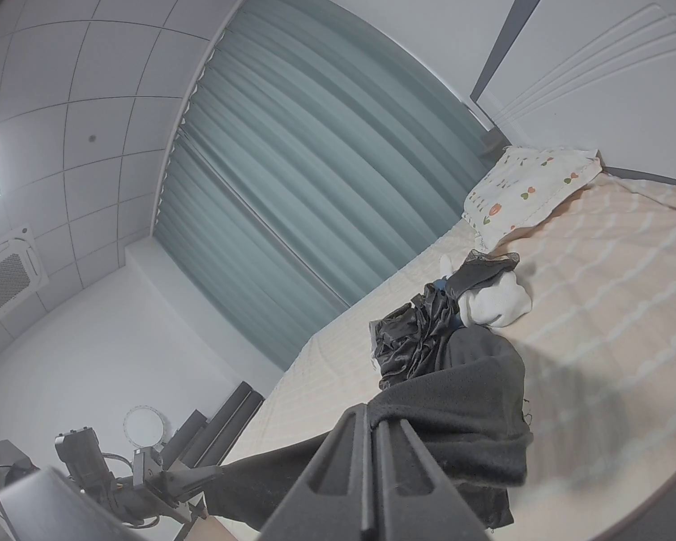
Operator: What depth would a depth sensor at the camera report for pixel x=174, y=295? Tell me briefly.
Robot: Pixel x=174, y=295 appears at a camera distance of 8.9ft.
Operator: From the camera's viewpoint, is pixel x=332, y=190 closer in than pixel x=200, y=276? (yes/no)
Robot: Yes.
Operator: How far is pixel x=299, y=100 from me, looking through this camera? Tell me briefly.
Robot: Seen from the camera, pixel x=299, y=100 lies at a depth of 4.9ft.
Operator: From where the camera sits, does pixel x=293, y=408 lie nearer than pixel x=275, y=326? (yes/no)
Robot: Yes.
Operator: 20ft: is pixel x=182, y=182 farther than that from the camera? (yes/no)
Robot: No.
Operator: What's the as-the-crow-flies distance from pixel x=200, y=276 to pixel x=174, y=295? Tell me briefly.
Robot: The direct distance between pixel x=200, y=276 and pixel x=174, y=295 works out to 1.5ft.
